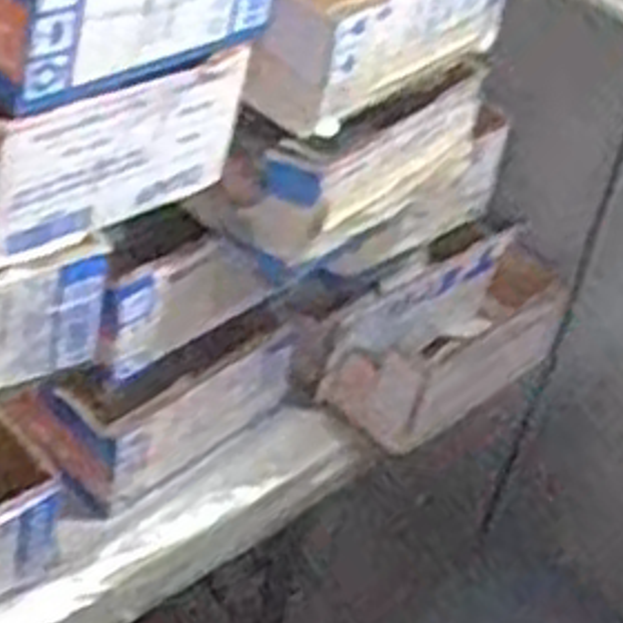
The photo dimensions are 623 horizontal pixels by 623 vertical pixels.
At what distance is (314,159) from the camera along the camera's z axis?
72.4 cm

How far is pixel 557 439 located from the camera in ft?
3.259

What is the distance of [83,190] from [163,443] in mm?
225

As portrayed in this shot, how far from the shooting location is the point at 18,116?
1.857ft

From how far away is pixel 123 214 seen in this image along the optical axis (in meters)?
0.663

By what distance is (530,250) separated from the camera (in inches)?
39.64

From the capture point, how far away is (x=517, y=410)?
0.988m

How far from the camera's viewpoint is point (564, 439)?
3.258 feet

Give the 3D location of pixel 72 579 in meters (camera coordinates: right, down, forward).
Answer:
(-0.137, 0.153, 0.784)

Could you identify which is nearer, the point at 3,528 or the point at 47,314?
the point at 47,314

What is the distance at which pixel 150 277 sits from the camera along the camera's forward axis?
0.760m

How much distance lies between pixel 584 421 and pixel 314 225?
13.18 inches

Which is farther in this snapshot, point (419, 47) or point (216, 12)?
point (419, 47)

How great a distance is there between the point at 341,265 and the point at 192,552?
20.0 cm

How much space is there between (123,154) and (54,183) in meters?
0.038

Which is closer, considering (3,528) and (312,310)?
(3,528)

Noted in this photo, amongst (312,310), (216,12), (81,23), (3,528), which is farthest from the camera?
(312,310)

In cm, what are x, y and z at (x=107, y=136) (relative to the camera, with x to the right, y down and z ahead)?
(-9.2, -7.9, 61.9)

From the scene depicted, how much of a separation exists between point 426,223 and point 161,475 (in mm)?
236

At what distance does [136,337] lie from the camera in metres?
0.780

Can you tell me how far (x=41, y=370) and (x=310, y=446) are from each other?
10.78 inches

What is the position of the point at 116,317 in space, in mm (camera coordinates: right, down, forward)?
(-108, 3, 761)

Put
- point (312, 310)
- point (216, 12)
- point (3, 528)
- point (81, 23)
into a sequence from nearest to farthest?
point (81, 23), point (216, 12), point (3, 528), point (312, 310)
